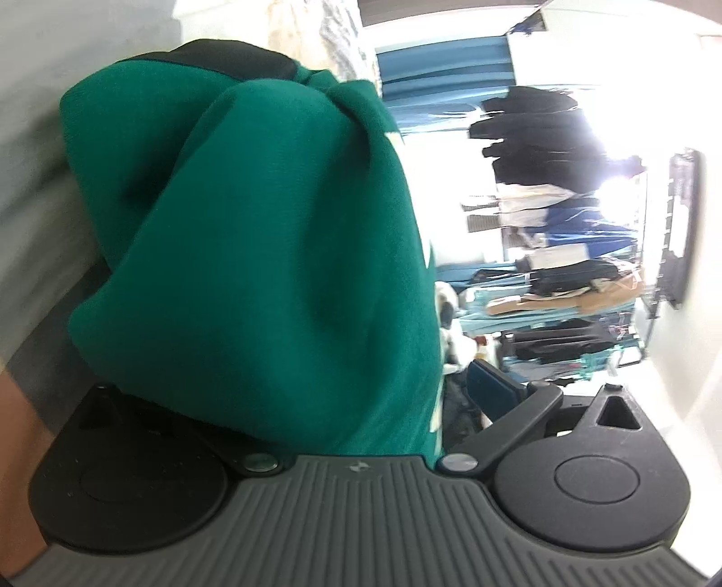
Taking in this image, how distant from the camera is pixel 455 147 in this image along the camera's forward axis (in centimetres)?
216.5

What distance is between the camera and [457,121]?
1459 millimetres

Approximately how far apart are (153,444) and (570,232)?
5.867ft

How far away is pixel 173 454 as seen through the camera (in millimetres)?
57

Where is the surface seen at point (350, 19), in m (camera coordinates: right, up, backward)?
(-0.025, 0.666, -0.645)

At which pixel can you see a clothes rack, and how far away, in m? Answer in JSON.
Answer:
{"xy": [555, 149], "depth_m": 1.243}

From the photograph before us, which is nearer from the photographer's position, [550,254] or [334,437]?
[334,437]

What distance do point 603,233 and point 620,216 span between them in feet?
1.027

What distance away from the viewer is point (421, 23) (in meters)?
1.180

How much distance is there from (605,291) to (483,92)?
4.671 ft

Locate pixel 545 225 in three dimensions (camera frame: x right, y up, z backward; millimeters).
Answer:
(1038, 360, -1690)

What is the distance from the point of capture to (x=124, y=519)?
0.037 meters

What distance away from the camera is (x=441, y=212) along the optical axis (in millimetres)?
2514

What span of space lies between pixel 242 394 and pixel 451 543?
49 mm

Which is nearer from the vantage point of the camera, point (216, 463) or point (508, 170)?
point (216, 463)

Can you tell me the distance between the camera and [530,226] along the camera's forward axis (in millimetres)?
1744

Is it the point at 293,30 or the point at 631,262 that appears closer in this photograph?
the point at 293,30

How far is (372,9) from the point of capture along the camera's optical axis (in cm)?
105.0
